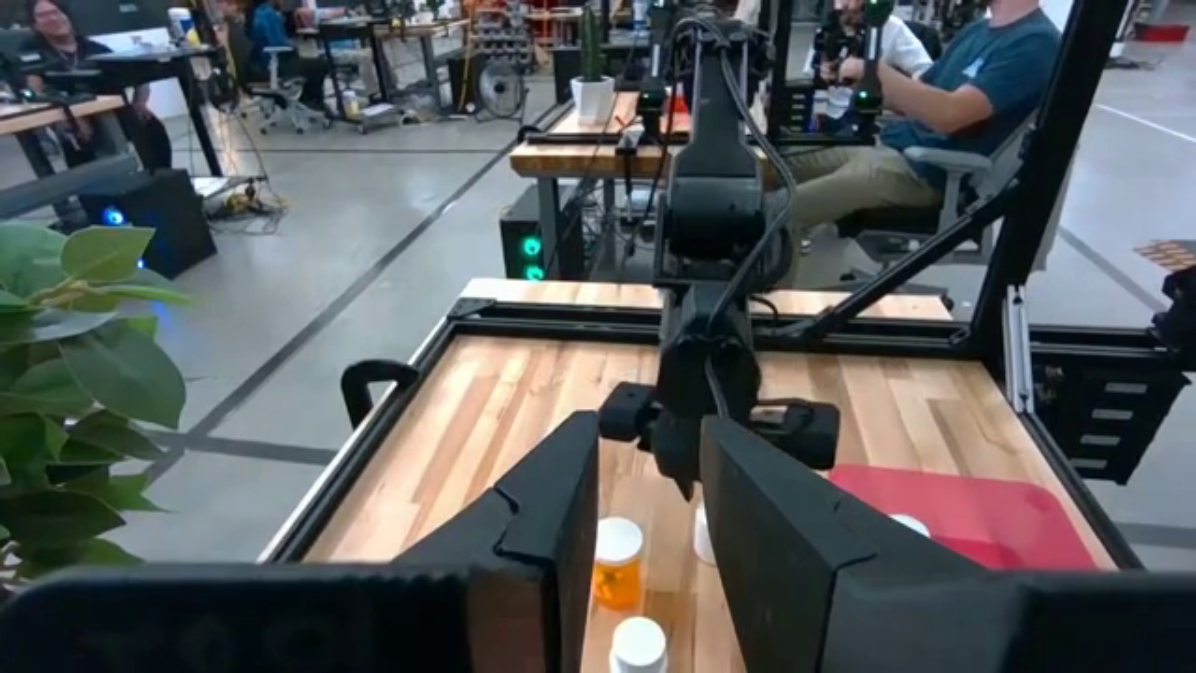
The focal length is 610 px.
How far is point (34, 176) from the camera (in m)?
3.112
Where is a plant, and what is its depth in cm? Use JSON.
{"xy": [88, 374], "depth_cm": 16.9}
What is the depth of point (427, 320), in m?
2.769
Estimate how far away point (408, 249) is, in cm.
348.7
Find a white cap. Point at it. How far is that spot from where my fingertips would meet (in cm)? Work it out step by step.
Where the fingertips would meet: at (658, 448), depth ≈ 11.0 cm
White cap: at (621, 535), depth ≈ 49.0 cm
Forward = object depth - fingertip depth = 49.0 - 11.0 = 38.0 cm
Right of the fingertips ≈ 0.6 cm
Down from the fingertips ≈ 13.8 cm
Distance = sqrt(forward^2 + right^2 + down^2) = sqrt(38.0^2 + 0.6^2 + 13.8^2) = 40.4 cm
